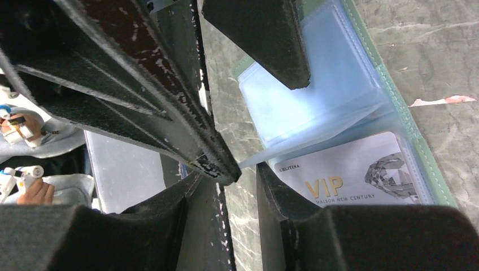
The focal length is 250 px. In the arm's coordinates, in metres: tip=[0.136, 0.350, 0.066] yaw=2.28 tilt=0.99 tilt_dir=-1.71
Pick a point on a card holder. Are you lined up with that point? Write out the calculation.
Card holder: pixel (349, 107)
Going straight down, the gripper lands at: (280, 151)
Error right in the picture ~ 0.047 m
Error up in the picture ~ 0.035 m
Picture right, in the arm's axes = (cos(yaw), sin(yaw)) = (cos(2.28), sin(2.28)) = (-0.651, 0.759)
Picture up, in the arm's axes = (-sin(yaw), cos(yaw)) = (-0.759, -0.651)
Move = error right * picture right + error up * picture up = 0.047 * (-0.651, 0.759) + 0.035 * (-0.759, -0.651) = (-0.057, 0.013) m
Target = tip + move = (0.136, 0.350) + (-0.057, 0.013) = (0.079, 0.363) m
Length of the move = sqrt((-0.057)**2 + 0.013**2) = 0.058 m
Lined up (within 0.02 m)? 0.058 >= 0.02, so no
